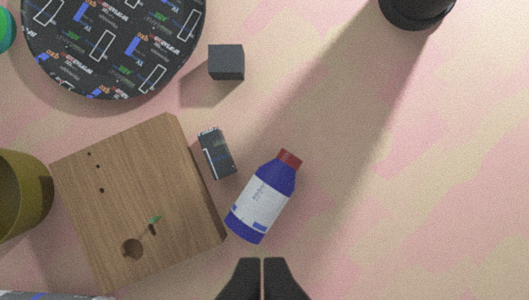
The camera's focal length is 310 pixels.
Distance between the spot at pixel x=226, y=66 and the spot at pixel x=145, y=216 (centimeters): 19.3 centimeters
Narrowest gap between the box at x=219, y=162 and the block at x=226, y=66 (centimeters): 6.0 centimeters
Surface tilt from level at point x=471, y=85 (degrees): 0°
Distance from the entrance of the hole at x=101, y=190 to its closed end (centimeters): 0.9 centimeters
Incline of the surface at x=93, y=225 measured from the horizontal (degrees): 0°
